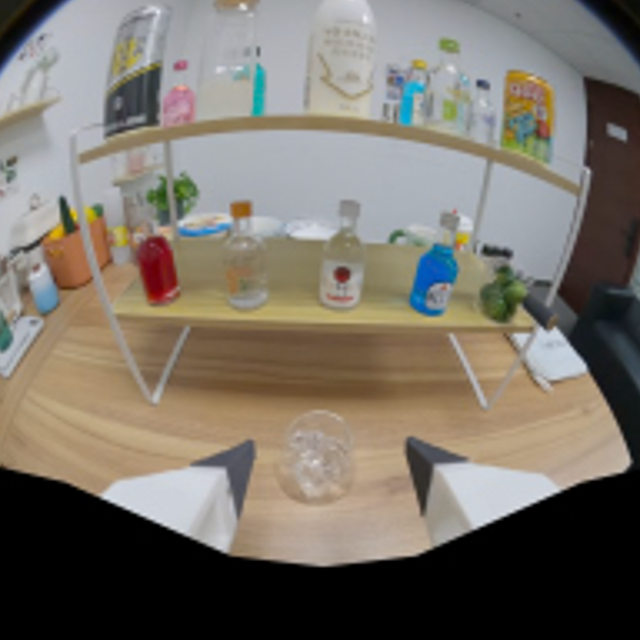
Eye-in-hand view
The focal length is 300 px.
proximity winner the spot at pixel column 221, row 115 vs the spot at pixel column 211, row 395 ... The spot at pixel column 221, row 115
deeper object, the spot at pixel column 155, row 401 vs the spot at pixel column 121, row 305 ... The spot at pixel column 155, row 401
depth at the spot at pixel column 391, row 208 ... 199 centimeters
the spot at pixel column 105, row 215 distance to camera ... 58 centimeters
the spot at pixel column 211, row 395 distance from the spot at pixel column 121, row 305 ... 18 centimeters
measured depth of the spot at pixel column 551, row 318 ... 20 centimeters
